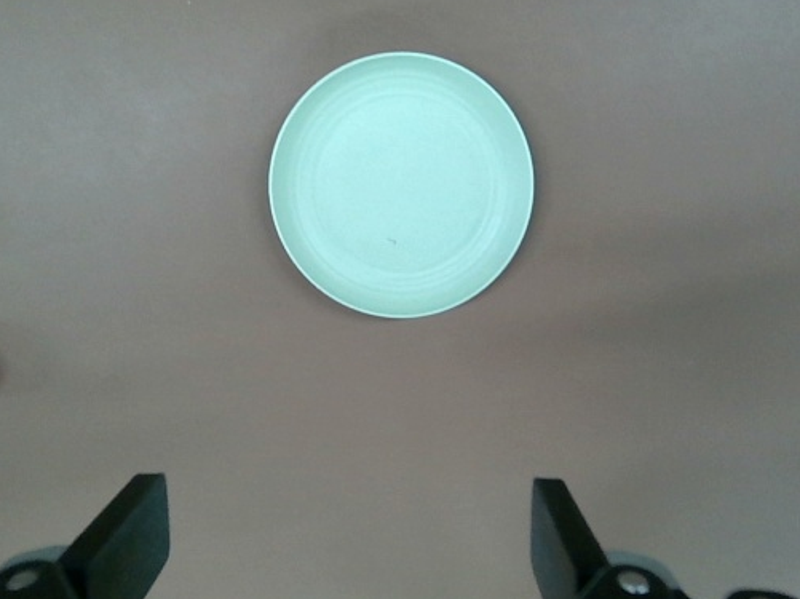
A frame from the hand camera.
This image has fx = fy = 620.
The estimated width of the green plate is 22.6 cm.
